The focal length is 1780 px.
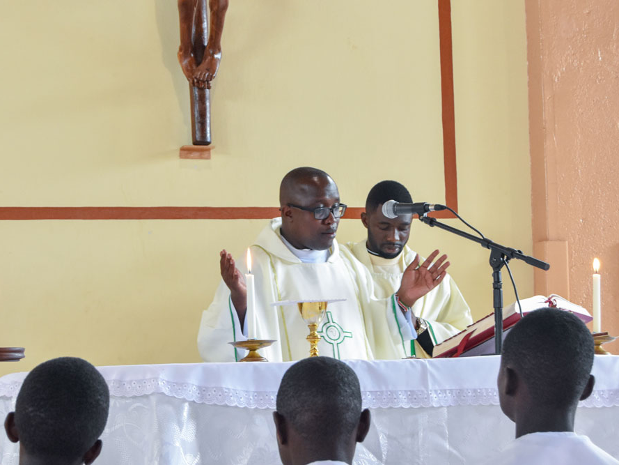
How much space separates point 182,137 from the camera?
10.3m

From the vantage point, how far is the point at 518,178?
11.2 metres

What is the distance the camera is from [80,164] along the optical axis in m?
10.0

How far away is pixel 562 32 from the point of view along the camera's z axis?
36.1 feet

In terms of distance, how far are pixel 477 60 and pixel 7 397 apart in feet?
19.2

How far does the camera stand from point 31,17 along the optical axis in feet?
33.0

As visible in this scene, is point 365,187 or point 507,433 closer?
point 507,433

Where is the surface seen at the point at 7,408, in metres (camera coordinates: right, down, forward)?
(-1.03, 0.60, 6.07)

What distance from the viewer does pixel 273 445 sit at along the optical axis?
585 cm

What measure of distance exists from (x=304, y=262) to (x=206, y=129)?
1.30 m

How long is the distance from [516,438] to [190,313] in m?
5.91

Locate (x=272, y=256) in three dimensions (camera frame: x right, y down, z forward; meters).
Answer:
(-0.19, 0.13, 9.16)

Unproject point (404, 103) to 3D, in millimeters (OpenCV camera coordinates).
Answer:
(588, -800, 11050)

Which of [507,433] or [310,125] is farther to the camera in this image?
[310,125]

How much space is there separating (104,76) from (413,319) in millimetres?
2638

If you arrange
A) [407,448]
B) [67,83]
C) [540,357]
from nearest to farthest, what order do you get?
[540,357] → [407,448] → [67,83]

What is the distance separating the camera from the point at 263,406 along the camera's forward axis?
586cm

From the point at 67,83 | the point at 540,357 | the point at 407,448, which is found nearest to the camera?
the point at 540,357

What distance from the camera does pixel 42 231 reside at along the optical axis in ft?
32.5

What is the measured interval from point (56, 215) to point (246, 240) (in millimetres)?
1141

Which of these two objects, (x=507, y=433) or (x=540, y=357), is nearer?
(x=540, y=357)

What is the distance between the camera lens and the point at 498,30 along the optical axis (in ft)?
37.1

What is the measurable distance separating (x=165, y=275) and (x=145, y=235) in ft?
0.83
